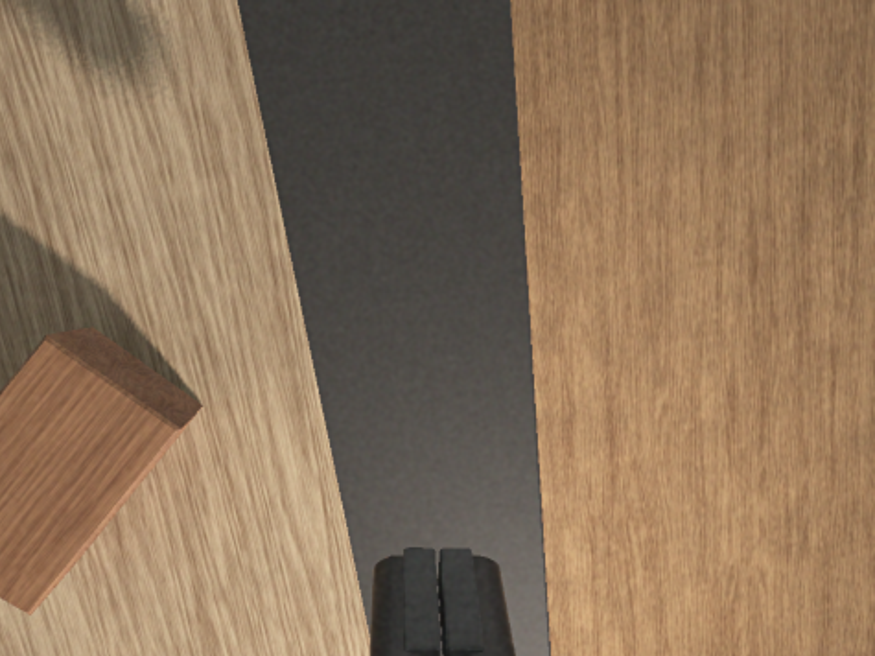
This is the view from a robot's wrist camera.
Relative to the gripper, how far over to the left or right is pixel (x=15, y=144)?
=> left by 15.5 centimetres
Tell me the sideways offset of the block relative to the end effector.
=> left by 12.7 centimetres
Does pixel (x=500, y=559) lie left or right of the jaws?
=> right
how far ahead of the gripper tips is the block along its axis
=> 5.1 centimetres
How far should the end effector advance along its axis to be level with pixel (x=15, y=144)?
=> 13.4 centimetres
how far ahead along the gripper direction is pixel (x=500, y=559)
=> 8.2 centimetres
